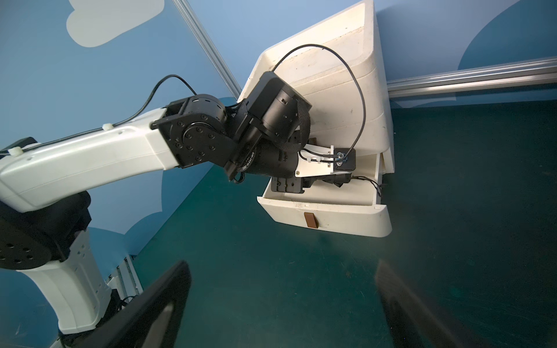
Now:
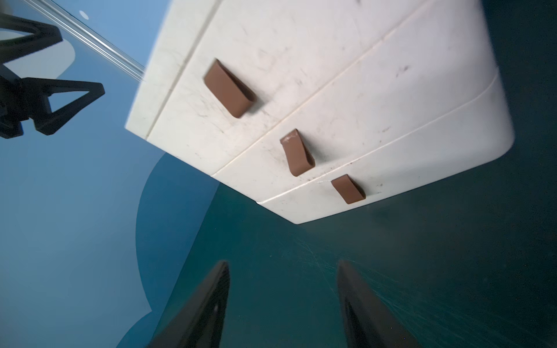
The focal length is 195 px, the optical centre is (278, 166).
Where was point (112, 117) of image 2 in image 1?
[173, 65]
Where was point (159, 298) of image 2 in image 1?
[168, 208]
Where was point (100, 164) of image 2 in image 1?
[157, 98]
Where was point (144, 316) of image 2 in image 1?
[156, 216]
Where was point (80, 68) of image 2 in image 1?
[163, 20]
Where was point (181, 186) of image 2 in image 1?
hidden
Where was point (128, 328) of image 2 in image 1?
[144, 218]
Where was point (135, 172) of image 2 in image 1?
hidden
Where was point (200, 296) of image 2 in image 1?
on the gripper
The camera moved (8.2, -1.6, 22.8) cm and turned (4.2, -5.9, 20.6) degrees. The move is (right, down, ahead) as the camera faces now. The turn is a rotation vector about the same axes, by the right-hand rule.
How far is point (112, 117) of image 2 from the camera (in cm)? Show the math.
In image 1: (173, 65)
Lens distortion: small, but non-square pixels can throw off triangulation
Depth: about 57.6 cm
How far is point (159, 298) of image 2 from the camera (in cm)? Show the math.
In image 1: (168, 208)
Lens distortion: small, but non-square pixels can throw off triangulation
Depth: about 57.3 cm
